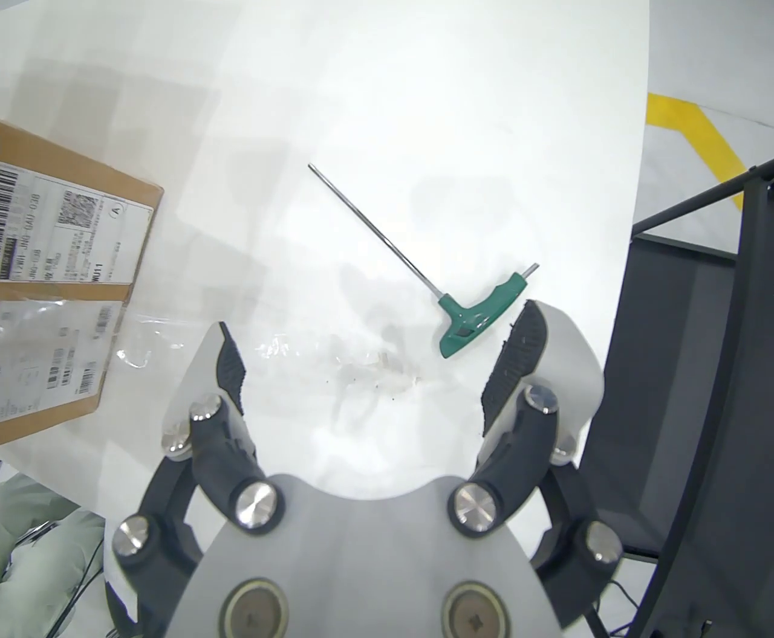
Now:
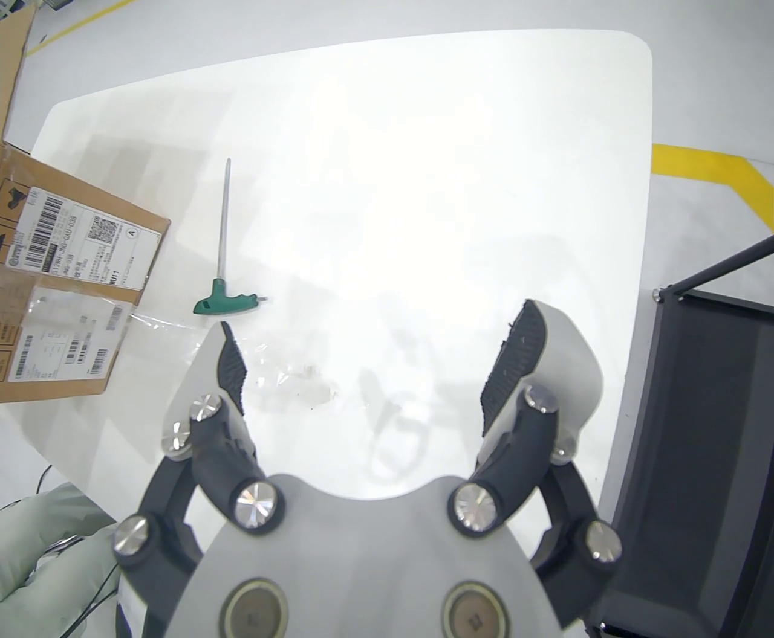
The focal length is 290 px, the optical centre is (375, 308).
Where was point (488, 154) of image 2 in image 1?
[481, 85]
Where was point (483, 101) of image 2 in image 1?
[474, 21]
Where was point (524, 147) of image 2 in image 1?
[520, 78]
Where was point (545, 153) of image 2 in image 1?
[542, 86]
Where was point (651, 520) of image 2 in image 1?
[598, 440]
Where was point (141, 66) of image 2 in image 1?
out of view
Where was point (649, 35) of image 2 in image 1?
out of view
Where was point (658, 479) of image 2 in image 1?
[605, 405]
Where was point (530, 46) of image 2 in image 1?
out of view
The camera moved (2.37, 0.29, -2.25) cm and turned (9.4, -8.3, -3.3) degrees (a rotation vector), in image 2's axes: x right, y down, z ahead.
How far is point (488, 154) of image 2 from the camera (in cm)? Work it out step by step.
Match in image 1: (481, 85)
Lens distortion: too large to triangulate
Depth ≈ 24.1 cm
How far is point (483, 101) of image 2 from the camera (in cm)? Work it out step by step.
Match in image 1: (474, 21)
Lens distortion: too large to triangulate
Depth ≈ 25.0 cm
